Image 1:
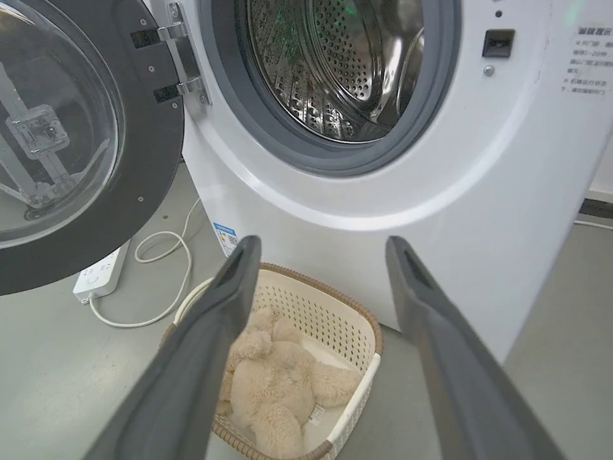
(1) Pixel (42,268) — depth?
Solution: 455 millimeters.
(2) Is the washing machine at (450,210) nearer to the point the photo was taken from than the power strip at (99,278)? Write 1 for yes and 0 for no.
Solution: 1
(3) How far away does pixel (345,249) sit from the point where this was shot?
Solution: 502 millimeters.
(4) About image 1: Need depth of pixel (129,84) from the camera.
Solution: 428 millimeters.
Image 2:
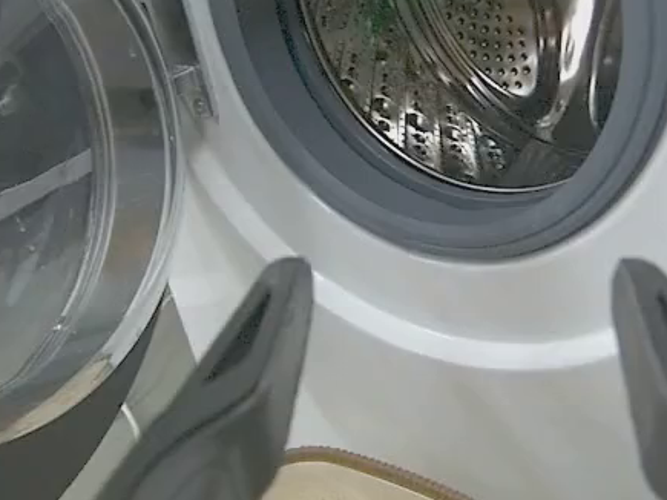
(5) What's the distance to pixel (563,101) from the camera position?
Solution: 812 millimeters.
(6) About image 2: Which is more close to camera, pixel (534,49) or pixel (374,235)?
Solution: Pixel (374,235).
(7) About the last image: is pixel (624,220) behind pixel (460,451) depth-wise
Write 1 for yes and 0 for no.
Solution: 0
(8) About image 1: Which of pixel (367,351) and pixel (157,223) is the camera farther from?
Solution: Pixel (157,223).
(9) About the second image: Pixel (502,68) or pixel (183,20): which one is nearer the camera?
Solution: Pixel (183,20).
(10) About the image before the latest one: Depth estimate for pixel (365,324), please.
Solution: 459 millimeters.
